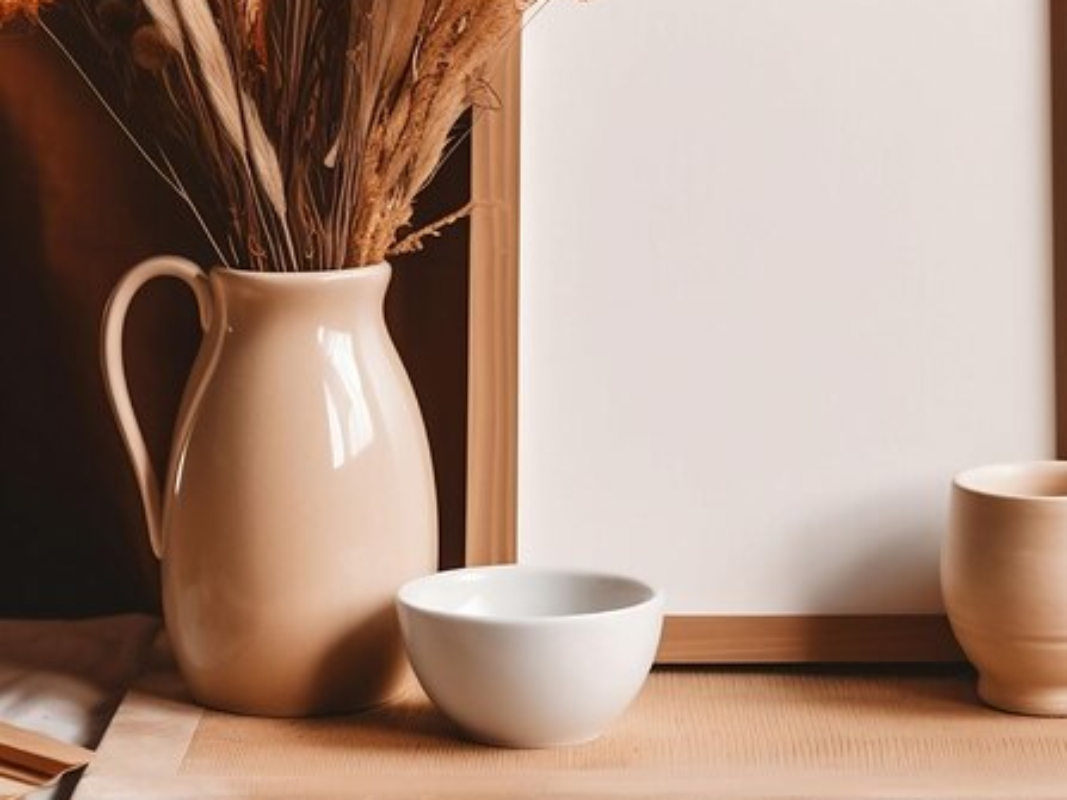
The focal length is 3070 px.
The white ceramic bowl at [531, 648] is approximately 3 in in width.
The distance between the lens and the white ceramic bowl at [531, 648] is 43 in.
The true width of the white ceramic pitcher at [285, 490] is 4 in.
